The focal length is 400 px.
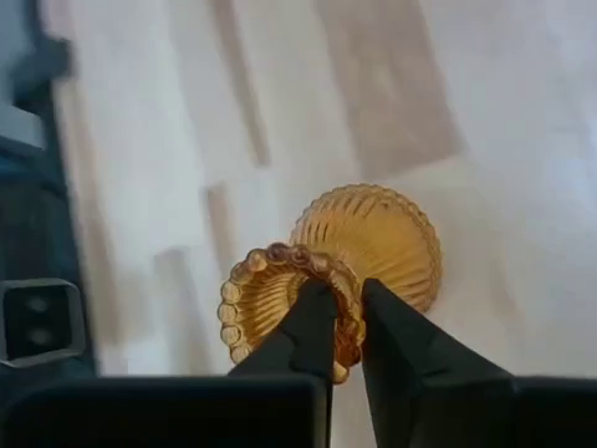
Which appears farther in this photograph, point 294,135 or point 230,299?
point 294,135

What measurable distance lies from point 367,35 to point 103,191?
0.177m

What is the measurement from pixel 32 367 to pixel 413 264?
213 millimetres

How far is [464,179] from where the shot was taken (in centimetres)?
17.0

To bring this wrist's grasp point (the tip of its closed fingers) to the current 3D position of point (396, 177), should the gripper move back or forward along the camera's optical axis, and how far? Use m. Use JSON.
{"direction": "forward", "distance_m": 0.073}

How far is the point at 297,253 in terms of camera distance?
10.8 centimetres

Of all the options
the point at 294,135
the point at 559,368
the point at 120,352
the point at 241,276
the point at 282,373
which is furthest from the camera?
the point at 120,352

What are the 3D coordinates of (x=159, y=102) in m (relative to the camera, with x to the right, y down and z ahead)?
(-0.081, -0.071, 0.238)

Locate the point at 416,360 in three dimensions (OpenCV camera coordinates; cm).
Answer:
(1.8, 2.1, 6.3)

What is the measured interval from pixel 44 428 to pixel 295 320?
4.8 centimetres

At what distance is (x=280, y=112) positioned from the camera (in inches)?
8.12

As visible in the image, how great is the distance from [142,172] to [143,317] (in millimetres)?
84

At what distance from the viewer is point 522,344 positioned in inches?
6.20

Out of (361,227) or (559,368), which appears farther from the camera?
(559,368)

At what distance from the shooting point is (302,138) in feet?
0.658

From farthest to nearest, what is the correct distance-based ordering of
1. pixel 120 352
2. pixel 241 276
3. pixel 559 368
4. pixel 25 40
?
pixel 25 40, pixel 120 352, pixel 559 368, pixel 241 276

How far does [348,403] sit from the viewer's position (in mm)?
183

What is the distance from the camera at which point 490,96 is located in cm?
16.7

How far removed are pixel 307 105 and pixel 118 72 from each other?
131 millimetres

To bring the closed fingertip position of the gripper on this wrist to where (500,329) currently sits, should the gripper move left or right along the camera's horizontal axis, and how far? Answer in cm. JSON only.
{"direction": "right", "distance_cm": 6.9}

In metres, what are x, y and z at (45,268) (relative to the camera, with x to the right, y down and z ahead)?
(-0.154, 0.027, 0.248)

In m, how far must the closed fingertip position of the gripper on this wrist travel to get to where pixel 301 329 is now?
0.037

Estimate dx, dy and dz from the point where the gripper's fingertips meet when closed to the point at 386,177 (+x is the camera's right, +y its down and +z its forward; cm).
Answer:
(2.7, -4.0, 7.4)

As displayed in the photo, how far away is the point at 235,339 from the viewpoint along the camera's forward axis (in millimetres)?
112

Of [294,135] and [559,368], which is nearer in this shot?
[559,368]

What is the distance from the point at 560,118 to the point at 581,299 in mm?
71

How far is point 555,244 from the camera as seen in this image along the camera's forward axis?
155 millimetres
